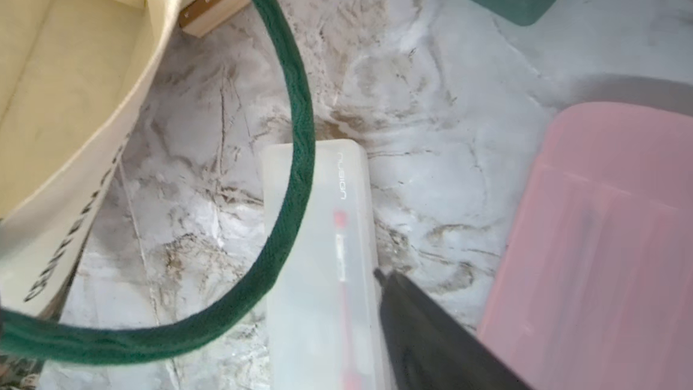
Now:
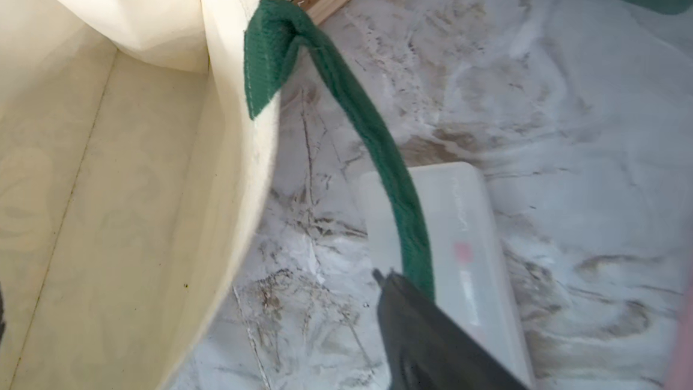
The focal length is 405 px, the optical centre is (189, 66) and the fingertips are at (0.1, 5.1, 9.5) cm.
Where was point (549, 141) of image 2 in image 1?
[420, 126]
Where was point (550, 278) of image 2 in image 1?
[406, 243]
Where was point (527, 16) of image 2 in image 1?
[417, 16]
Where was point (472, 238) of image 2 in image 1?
[349, 206]
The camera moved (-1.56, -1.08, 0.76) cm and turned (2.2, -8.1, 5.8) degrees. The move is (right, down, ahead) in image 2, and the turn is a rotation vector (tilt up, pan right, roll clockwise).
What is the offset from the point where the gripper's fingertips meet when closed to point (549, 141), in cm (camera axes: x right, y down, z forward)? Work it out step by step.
Same point in image 1: (420, 126)
Lens distortion: small
Corrected for the turn = (420, 126) rotated by (-2.2, 8.1, -5.8) degrees = (511, 120)
Shift in x = 511 − 549 = -38 px
Pixels from centre = 511 − 189 = 322 px
Depth = (focal length × move right − pixels from centre × move ahead) ÷ shift = (405 × (-1.56) − 322 × 0.76) ÷ (-38) = (-631.8 − 244.72) ÷ (-38) = -876.52 ÷ (-38) = 23.1 cm
Right of the camera ≈ 20.6 cm
Down from the camera ≈ 4.0 cm
From the fingertips = (right, down, depth) − fingertips = (20.6, 4.0, 23.1) − (0.1, 5.1, 9.5) = (20.5, -1.1, 13.6) cm
Between the fingers? no
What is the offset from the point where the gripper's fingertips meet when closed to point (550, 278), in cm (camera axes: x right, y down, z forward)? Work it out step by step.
Same point in image 1: (406, 243)
Lens distortion: small, but non-square pixels can throw off triangulation
Depth by eye ≈ 21.4 cm
Right of the camera ≈ 19.2 cm
Down from the camera ≈ 10.5 cm
From the fingertips = (right, down, depth) − fingertips = (19.2, 10.5, 21.4) − (0.1, 5.1, 9.5) = (19.1, 5.4, 11.9) cm
Between the fingers? no
